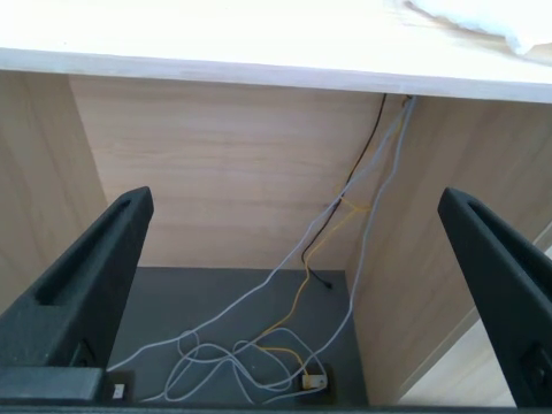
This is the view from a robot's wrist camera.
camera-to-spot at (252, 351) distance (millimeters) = 1127
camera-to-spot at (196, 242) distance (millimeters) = 1205
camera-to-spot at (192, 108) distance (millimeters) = 879
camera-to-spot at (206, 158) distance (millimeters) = 978
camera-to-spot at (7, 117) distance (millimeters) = 625
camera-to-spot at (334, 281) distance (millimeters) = 1292
